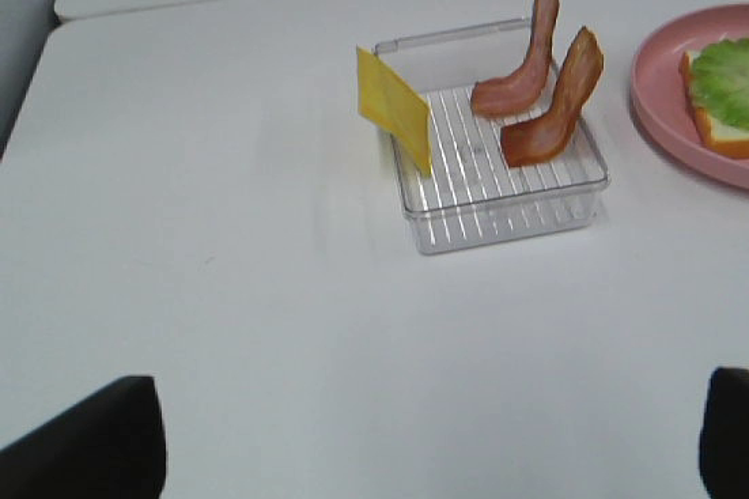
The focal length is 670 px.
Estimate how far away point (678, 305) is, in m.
0.416
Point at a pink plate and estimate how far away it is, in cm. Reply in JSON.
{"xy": [657, 82], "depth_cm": 54.2}
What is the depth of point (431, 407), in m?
0.383
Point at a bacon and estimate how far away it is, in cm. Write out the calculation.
Position in the image: (499, 95)
Opposite edges: (490, 117), (558, 6)
Size in pixels = √((558 − 490)² + (117 − 6)²) = 130 px
Actual size ≈ 9.5 cm
Depth = focal length × actual size ÷ size in pixels = 670 × 9.5 ÷ 130 = 49.0 cm
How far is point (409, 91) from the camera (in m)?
0.527
